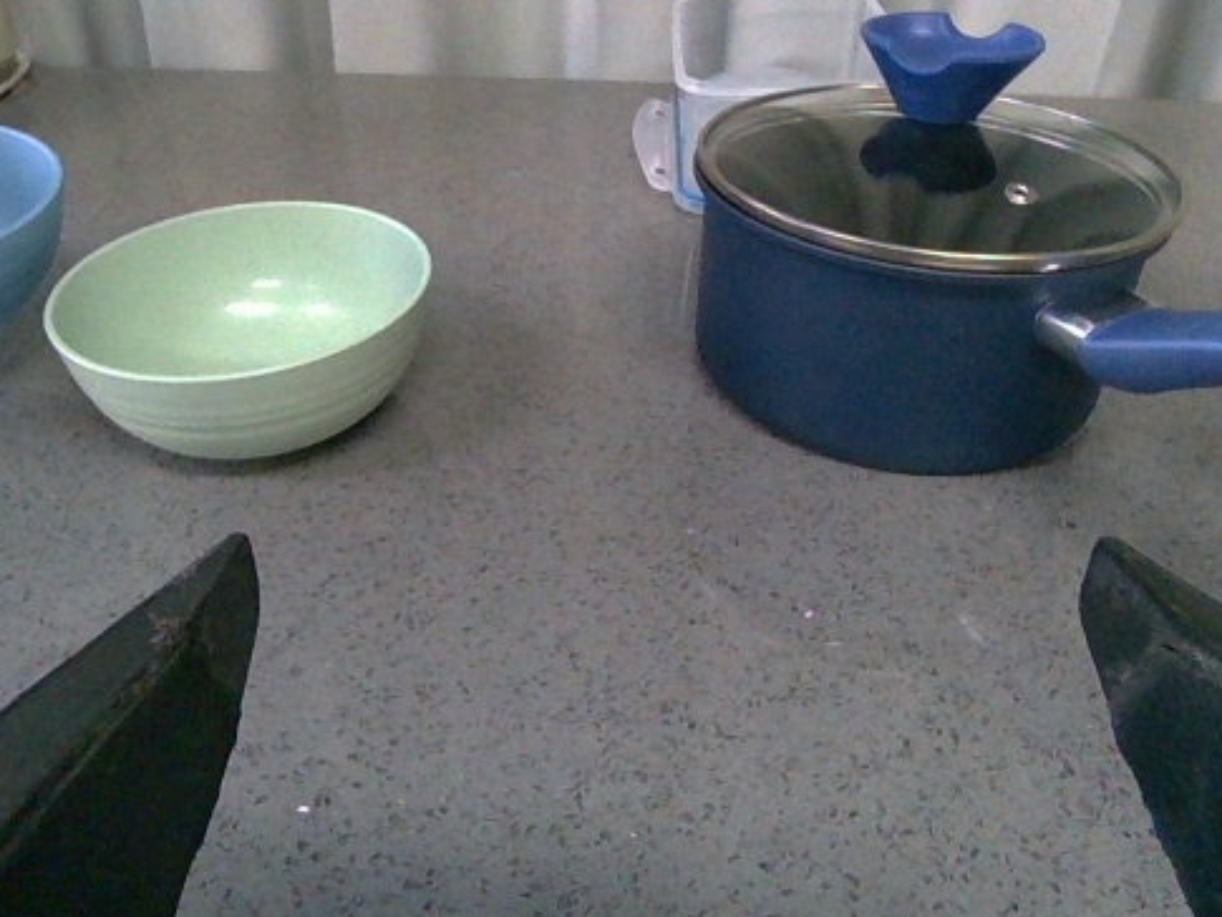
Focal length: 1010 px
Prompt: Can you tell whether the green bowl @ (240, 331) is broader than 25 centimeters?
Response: no

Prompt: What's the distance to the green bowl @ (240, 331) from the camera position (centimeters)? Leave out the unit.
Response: 41.8

